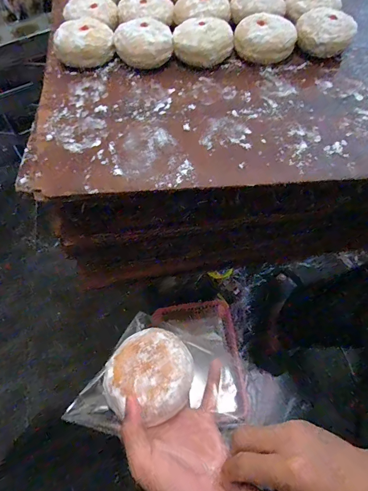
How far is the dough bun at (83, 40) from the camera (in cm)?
49.8
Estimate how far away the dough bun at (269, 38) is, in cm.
50.3
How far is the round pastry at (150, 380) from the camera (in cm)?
32.9
